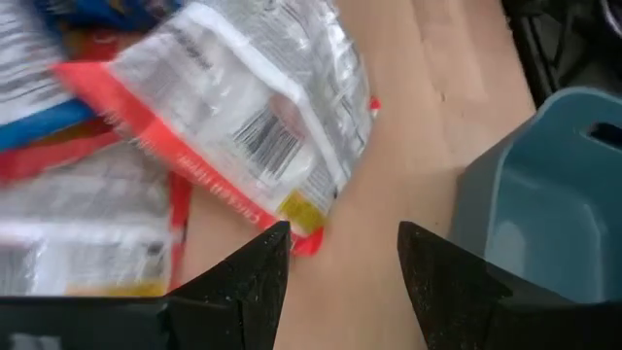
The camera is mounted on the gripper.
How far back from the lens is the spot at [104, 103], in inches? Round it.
5in
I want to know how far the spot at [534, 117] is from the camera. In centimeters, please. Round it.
16cm
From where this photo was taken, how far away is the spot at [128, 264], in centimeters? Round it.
14cm
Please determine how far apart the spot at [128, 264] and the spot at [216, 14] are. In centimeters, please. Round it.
12cm
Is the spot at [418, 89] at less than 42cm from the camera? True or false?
true
